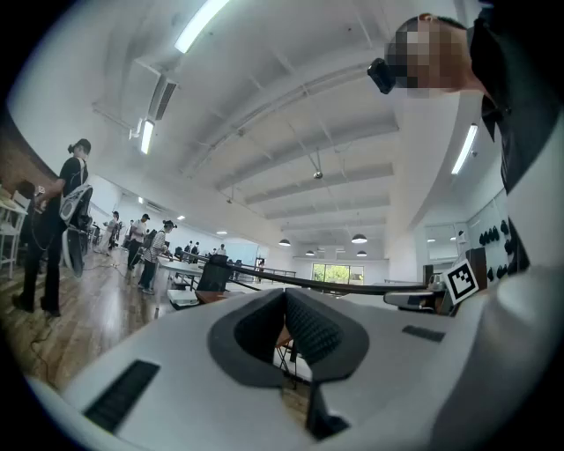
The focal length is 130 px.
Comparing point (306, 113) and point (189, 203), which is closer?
point (306, 113)

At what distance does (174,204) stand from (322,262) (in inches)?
248.00

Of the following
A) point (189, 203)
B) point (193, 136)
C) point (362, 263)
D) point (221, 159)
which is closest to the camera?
point (193, 136)

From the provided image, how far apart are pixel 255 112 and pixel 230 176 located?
259.8 centimetres

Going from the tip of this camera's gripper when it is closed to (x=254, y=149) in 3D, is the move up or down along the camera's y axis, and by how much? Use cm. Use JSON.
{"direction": "up", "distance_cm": 187.4}

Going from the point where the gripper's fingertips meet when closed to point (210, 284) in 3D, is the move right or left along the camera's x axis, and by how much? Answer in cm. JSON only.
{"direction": "left", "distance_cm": 104.7}

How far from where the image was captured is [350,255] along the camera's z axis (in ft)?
19.127

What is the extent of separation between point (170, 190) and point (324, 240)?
6.893 metres

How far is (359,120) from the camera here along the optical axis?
1.933 m

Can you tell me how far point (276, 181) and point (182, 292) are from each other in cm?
385.0

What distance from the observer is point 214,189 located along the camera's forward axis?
470.5 cm

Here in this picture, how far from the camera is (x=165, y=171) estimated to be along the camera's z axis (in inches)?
126.71

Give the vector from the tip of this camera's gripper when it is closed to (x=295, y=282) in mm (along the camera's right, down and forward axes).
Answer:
(129, 571, 1216)

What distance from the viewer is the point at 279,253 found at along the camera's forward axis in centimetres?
635.7

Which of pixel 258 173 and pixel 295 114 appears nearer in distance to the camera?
pixel 295 114

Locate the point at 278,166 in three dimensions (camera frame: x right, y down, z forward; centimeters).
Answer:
(-9.7, -147.1, 324.2)

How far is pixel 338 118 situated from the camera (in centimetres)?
201.5

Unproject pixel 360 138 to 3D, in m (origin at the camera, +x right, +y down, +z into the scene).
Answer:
(1.528, -1.659, 2.117)

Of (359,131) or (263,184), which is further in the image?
(263,184)

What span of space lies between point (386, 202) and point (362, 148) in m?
2.657

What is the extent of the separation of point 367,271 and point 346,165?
15.831 ft

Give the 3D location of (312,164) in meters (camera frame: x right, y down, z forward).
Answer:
(0.797, -1.588, 3.345)

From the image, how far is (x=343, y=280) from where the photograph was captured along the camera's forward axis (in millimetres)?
5359

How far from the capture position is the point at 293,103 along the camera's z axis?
1.685m

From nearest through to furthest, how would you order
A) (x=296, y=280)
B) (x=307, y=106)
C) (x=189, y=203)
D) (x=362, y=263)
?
(x=296, y=280) → (x=307, y=106) → (x=189, y=203) → (x=362, y=263)

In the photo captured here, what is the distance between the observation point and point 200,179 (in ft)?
13.802

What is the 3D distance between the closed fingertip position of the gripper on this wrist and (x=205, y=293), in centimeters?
133.2
